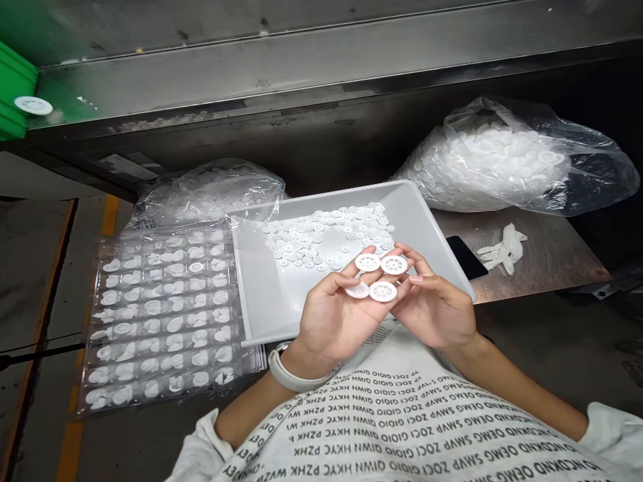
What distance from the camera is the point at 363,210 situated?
597mm

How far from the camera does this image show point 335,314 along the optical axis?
0.19 metres

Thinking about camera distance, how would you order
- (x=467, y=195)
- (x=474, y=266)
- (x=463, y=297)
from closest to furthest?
(x=463, y=297) < (x=467, y=195) < (x=474, y=266)

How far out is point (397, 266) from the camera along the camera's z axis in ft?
0.75

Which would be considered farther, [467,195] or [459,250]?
[459,250]

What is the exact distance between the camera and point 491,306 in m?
1.16

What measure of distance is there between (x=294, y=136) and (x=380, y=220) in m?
0.35

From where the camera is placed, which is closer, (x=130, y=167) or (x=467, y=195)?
(x=467, y=195)

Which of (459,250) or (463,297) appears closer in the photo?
(463,297)

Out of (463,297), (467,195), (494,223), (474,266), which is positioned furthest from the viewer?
(494,223)

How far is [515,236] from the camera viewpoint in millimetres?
537

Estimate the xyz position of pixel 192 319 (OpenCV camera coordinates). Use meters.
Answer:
(-0.272, 0.220, 0.470)

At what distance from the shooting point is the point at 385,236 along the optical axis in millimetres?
576

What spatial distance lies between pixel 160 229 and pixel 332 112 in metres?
0.51

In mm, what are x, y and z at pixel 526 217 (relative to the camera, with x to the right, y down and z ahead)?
(567, -86, 566)

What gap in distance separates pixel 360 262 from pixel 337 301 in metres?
0.06

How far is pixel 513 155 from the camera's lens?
37.3cm

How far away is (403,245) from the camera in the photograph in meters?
0.25

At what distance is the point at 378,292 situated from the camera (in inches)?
8.55

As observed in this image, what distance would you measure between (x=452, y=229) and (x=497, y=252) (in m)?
0.13

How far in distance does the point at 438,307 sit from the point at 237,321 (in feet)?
1.32

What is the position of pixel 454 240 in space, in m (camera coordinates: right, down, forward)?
(0.336, -0.003, 0.525)

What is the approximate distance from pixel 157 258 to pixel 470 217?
2.682ft
